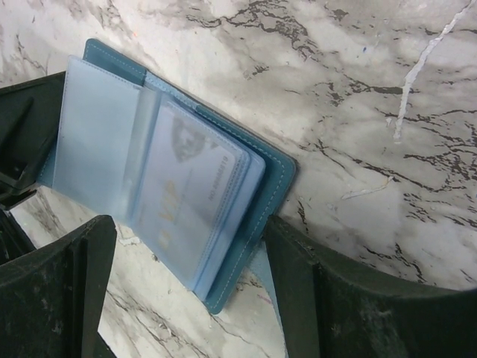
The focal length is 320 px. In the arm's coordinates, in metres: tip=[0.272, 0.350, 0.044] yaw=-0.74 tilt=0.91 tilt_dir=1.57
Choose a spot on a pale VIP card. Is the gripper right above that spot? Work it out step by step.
Pale VIP card: at (190, 162)
Going straight down, the gripper lands at: (212, 211)
Error right in the picture ≈ -0.014 m
Error up in the picture ≈ 0.024 m
Picture right, in the arm's axes = (cos(yaw), sin(yaw)) = (cos(-0.74), sin(-0.74)) = (0.738, -0.674)
Picture up, in the arm's axes = (-sin(yaw), cos(yaw)) = (0.674, 0.738)
Move = error right · picture right + error up · picture up = -0.014 · (0.738, -0.674) + 0.024 · (0.674, 0.738) = (0.006, 0.027) m
New position = tip + move = (0.272, 0.350) + (0.006, 0.027) = (0.278, 0.377) m
Length of the move = √(0.006² + 0.027²) = 0.028 m
Lined up (within 0.02 m)? 0.028 ≥ 0.02, so no
